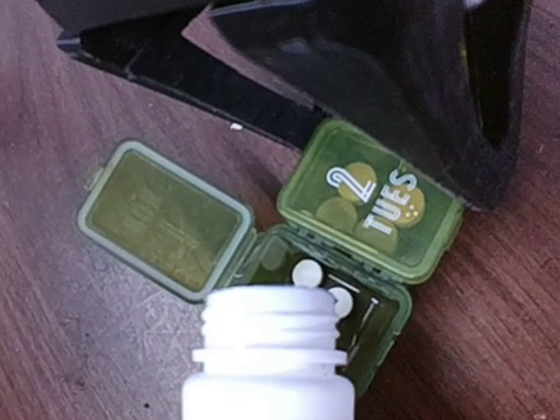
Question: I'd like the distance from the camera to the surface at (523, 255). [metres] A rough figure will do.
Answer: 0.11

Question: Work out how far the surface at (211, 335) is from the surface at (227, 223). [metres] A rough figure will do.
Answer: 0.03

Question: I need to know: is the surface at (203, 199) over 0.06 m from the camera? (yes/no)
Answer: yes

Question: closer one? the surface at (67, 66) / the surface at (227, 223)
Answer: surface at (227, 223)

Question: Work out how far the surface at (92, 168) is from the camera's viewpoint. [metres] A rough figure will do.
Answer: 0.16

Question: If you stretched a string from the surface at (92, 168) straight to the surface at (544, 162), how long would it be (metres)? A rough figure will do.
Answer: 0.15

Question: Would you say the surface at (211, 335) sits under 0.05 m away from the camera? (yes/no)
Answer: no

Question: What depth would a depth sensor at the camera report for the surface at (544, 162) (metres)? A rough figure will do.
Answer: 0.12

